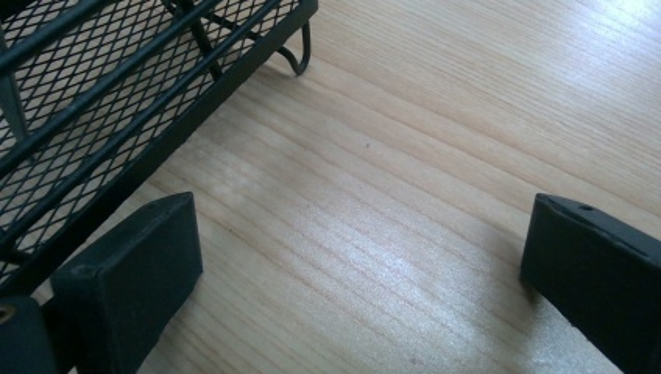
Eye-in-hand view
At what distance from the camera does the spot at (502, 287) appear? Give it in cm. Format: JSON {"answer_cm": 9.4}
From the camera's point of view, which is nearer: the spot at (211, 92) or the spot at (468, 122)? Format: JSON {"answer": "spot at (211, 92)"}
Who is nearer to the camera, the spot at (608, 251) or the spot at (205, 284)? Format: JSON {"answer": "spot at (608, 251)"}
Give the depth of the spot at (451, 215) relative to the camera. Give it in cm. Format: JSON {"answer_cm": 10.4}
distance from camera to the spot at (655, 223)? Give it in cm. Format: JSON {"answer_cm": 10.2}
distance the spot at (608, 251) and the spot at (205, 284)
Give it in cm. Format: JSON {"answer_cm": 9.4}
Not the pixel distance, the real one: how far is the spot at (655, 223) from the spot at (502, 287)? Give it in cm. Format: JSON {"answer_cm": 5.4}
